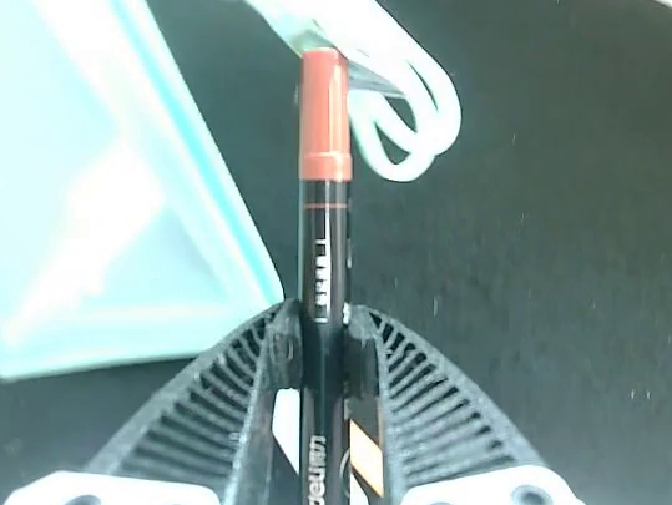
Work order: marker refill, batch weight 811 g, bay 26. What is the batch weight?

811 g

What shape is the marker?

It is a long, straight, slim cylinder.

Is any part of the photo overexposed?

Yes, the pale areas on the left and at the top look washed out.

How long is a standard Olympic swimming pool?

50 metres

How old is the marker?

The photo can't show how old the marker is.

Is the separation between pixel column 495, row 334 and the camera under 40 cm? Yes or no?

yes

